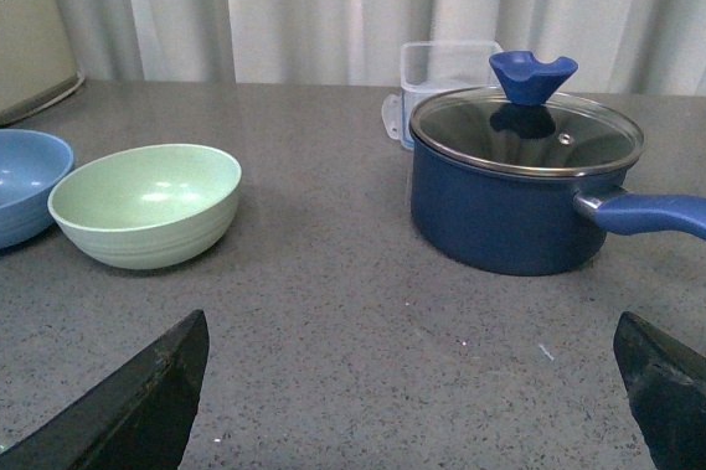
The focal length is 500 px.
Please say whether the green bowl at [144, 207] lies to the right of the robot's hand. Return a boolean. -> False
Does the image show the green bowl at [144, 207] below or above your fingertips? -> Above
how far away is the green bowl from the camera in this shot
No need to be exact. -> Approx. 422 mm
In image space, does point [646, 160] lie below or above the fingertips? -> Above
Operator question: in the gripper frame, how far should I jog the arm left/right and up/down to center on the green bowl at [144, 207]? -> 195 mm left; 138 mm down
